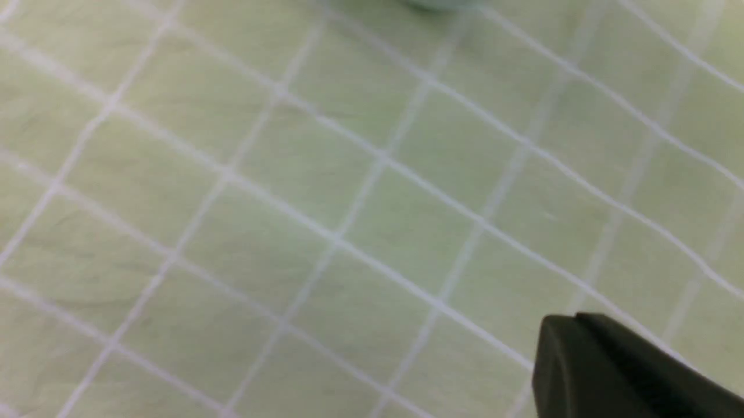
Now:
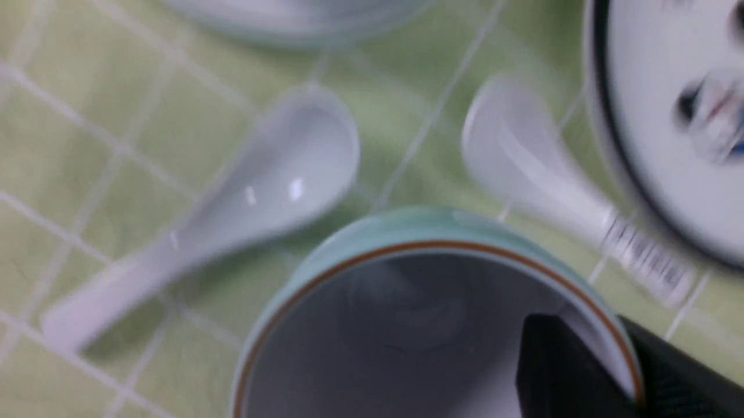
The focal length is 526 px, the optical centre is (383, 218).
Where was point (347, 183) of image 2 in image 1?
out of view
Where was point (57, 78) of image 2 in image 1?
out of view
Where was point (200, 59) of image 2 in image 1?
out of view
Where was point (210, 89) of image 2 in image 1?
out of view
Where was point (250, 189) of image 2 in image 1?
out of view
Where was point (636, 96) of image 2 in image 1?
out of view
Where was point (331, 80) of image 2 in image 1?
out of view
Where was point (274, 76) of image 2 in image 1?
out of view
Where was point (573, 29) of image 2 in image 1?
out of view
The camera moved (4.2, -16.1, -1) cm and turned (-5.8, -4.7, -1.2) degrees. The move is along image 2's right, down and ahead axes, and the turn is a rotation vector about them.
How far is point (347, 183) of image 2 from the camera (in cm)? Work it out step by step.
Same point in image 1: out of view, so can't triangulate
Depth by eye ≈ 21.9 cm
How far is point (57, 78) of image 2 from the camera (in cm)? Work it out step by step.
Same point in image 1: out of view, so can't triangulate
Depth by eye ≈ 20.8 cm
